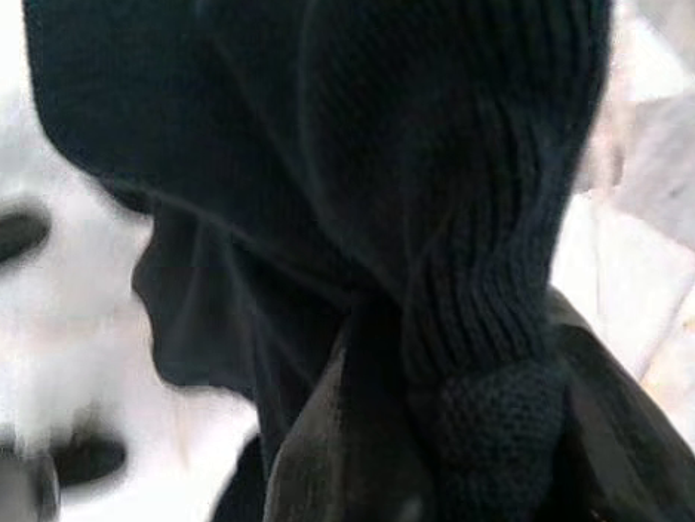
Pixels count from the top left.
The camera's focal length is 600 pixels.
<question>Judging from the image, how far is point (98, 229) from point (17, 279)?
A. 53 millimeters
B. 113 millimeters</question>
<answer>B.</answer>
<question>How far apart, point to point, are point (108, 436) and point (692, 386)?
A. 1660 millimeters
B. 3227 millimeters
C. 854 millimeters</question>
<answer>C.</answer>
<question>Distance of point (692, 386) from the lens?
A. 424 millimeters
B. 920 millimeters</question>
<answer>B.</answer>
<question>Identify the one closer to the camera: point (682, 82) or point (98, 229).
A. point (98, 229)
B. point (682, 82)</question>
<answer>A.</answer>
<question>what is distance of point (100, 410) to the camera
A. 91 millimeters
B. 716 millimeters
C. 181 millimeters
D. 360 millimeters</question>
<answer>B.</answer>
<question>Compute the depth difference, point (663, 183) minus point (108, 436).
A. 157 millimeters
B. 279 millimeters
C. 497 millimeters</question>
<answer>B.</answer>
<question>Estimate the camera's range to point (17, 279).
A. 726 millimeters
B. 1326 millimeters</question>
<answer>A.</answer>
